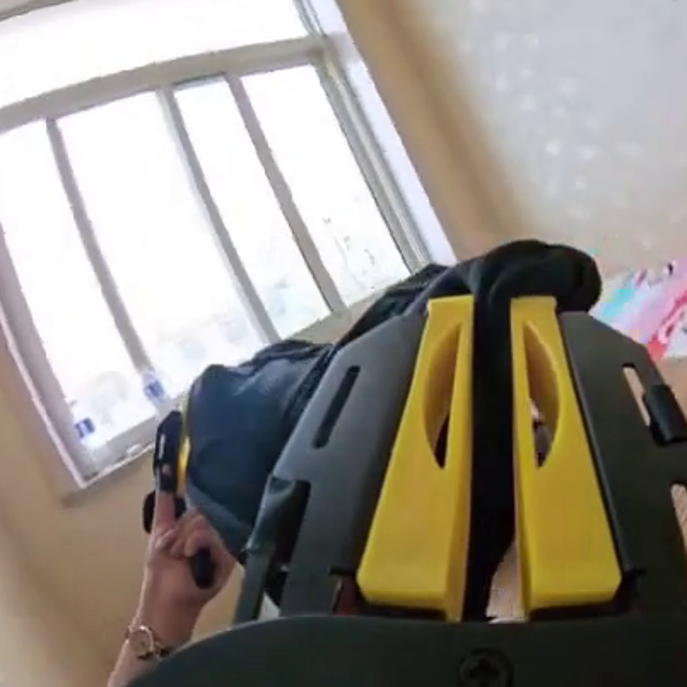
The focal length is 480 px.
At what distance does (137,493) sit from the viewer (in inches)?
62.30

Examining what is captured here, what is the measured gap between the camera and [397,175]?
2192 mm

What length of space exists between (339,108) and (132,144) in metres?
0.996

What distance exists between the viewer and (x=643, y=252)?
1.548 metres

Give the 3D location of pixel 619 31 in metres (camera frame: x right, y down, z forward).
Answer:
(0.889, -1.088, 1.229)

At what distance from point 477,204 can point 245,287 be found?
1.148m

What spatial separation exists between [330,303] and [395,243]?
18.31 inches

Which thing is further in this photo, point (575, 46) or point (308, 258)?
point (308, 258)

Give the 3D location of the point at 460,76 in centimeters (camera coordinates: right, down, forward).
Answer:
(48.0, -122.1, 192.6)

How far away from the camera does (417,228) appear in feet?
7.304

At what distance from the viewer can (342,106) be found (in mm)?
2221

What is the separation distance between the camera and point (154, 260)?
1853 millimetres

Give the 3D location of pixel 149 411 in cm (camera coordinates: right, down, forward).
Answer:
(-72.8, 25.0, 175.5)

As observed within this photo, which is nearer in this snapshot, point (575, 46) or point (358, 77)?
point (575, 46)

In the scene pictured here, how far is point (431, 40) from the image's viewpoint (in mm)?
1975

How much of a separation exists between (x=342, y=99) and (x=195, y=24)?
32.93 inches

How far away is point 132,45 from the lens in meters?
1.896

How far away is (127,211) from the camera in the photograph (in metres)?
1.837

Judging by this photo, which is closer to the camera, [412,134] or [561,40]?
[561,40]

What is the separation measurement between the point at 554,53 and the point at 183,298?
1.725m

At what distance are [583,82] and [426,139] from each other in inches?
32.68
